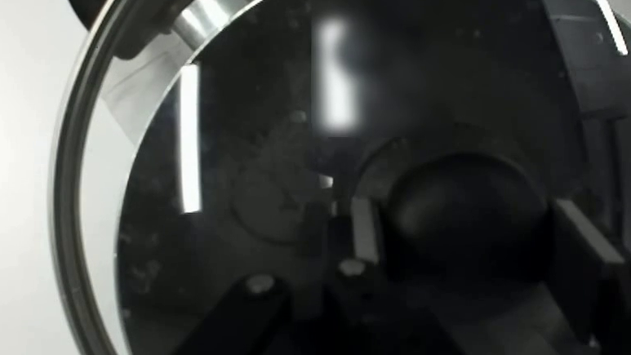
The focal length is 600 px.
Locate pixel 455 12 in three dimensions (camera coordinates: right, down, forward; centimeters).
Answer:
(4.8, -5.7, 20.3)

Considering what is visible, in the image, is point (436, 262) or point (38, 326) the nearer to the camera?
point (436, 262)

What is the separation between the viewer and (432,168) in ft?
0.520

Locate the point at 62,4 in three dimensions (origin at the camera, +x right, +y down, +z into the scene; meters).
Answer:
(-0.145, -0.100, 0.354)

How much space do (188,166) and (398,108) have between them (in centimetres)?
7.5

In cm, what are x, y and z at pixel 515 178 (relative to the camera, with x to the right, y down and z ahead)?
(5.3, 0.0, 15.6)

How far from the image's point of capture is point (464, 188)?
0.509 ft

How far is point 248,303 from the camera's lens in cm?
11.2

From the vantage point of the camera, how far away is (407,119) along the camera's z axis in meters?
0.205

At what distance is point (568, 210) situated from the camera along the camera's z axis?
15.4 centimetres

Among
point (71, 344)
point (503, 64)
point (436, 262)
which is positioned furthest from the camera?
point (71, 344)

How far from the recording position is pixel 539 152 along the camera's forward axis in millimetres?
205

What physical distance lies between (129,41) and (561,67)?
150 millimetres

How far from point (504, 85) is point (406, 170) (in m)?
0.066

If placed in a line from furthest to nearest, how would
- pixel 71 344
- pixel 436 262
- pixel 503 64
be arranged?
pixel 71 344 → pixel 503 64 → pixel 436 262

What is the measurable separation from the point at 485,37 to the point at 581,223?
8.2cm

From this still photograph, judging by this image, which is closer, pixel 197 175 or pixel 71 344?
pixel 197 175

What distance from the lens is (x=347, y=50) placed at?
0.670 feet

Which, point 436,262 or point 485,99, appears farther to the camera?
point 485,99

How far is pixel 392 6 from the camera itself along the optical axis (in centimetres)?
20.3

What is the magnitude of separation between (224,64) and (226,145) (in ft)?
0.092

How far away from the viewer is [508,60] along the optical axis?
0.203m

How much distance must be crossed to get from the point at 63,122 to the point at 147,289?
0.209 ft
